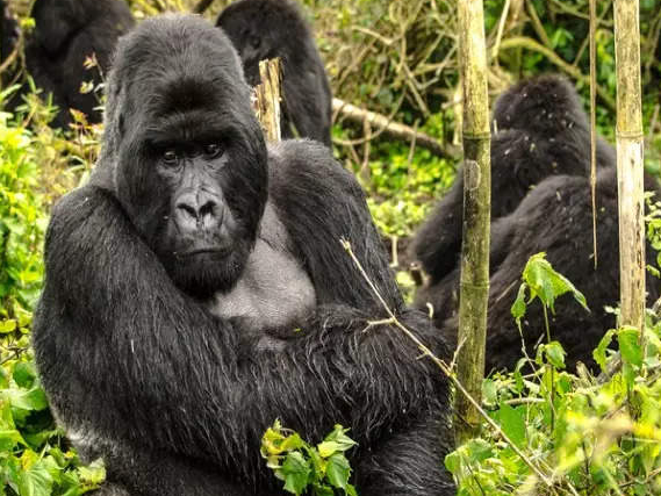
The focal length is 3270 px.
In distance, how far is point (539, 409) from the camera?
7972 mm

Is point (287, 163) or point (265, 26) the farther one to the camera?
point (265, 26)

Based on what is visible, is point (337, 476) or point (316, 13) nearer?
point (337, 476)

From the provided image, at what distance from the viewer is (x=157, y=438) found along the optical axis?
7857 mm

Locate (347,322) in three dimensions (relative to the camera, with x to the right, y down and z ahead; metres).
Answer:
(0.04, 0.18, 7.91)

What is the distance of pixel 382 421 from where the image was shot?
7792mm

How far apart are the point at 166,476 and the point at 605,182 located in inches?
144

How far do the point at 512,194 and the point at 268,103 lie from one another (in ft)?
11.1

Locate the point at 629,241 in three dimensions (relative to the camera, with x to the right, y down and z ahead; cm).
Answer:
(66, -2, 721)

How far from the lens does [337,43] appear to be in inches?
761

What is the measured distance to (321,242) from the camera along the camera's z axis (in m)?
8.40

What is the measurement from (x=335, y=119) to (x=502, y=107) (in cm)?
511

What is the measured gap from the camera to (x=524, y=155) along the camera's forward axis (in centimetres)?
1306

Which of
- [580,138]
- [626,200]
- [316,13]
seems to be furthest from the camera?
[316,13]

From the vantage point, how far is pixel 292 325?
324 inches

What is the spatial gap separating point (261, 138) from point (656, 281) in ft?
10.7

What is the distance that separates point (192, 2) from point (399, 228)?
3561 millimetres

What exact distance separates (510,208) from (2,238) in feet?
7.44

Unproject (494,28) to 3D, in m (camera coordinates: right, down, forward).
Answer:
(0.92, -1.24, 18.46)

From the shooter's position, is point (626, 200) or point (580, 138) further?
point (580, 138)

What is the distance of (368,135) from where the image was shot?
60.7ft

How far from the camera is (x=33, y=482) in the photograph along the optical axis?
24.8ft

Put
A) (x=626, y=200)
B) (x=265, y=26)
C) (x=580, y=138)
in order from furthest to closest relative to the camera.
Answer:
1. (x=265, y=26)
2. (x=580, y=138)
3. (x=626, y=200)
